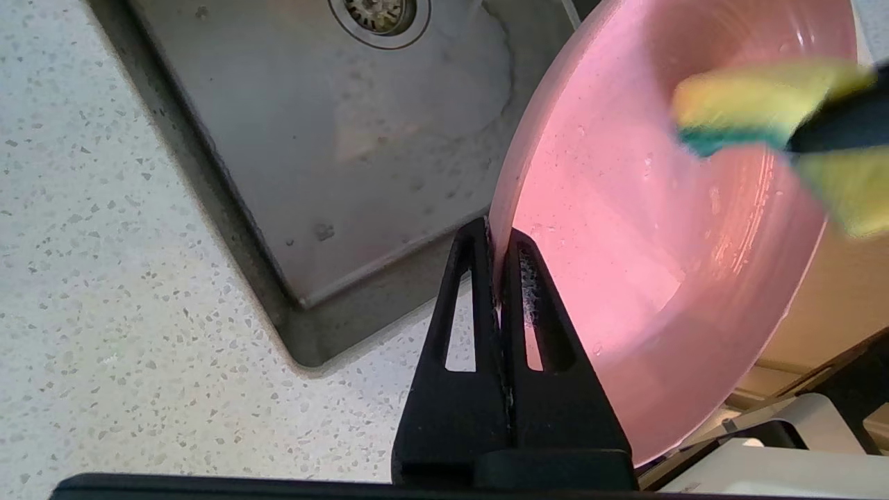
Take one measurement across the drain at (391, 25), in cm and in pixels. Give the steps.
Actual size ≈ 10.3 cm
Opposite edges: (340, 25), (427, 25)
Apparent size = 427 − 340 = 87 px
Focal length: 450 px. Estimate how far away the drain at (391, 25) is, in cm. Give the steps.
Distance = focal length × actual size / apparent size = 450 × 10.3 / 87 = 53.3 cm
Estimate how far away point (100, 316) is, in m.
0.22
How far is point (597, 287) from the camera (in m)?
0.18
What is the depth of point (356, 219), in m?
0.48
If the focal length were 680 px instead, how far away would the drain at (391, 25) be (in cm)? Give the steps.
Distance = focal length × actual size / apparent size = 680 × 10.3 / 87 = 80.5 cm
